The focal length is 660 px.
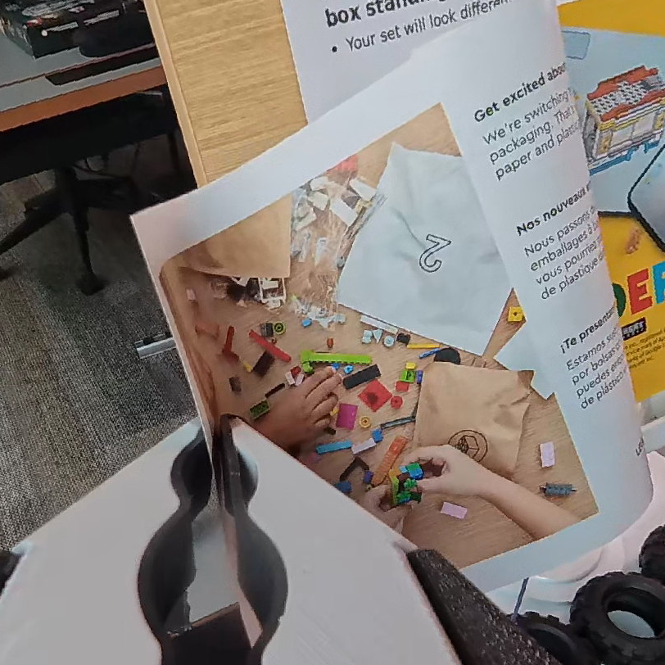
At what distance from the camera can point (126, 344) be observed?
1824 millimetres

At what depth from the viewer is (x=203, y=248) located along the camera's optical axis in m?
0.145

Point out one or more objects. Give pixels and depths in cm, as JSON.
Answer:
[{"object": "curled photo page", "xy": [389, 356], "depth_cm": 15.8}]

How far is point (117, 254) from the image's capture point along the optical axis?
7.398 feet

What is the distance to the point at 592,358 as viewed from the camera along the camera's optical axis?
17.1 cm

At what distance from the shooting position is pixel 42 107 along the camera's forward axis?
1.307m

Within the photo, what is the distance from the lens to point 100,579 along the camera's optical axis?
81 millimetres

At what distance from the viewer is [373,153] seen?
0.494 ft

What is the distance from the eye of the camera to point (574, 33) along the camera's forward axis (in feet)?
0.767

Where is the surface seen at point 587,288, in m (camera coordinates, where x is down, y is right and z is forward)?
(-0.007, 0.056, 0.168)

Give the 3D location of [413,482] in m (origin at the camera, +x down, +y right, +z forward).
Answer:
(0.038, 0.019, 0.163)
